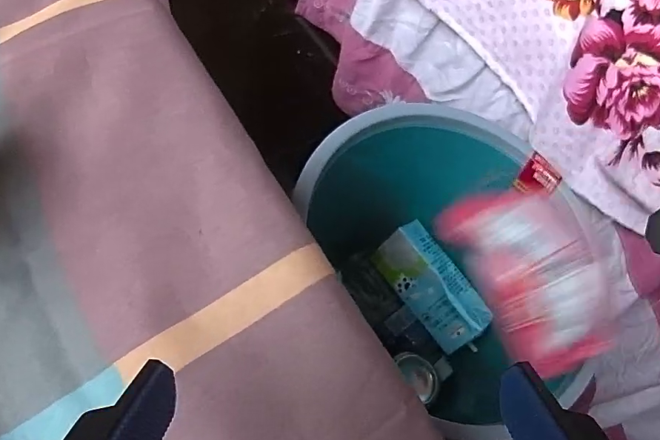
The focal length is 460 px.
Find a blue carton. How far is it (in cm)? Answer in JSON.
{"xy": [433, 285], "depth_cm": 40.2}
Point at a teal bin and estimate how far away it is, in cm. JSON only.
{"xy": [348, 152], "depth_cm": 29.8}
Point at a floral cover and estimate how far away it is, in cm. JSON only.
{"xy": [607, 4], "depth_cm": 28.4}
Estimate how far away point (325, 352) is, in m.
0.171
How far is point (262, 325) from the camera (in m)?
0.169
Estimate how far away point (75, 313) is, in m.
0.151
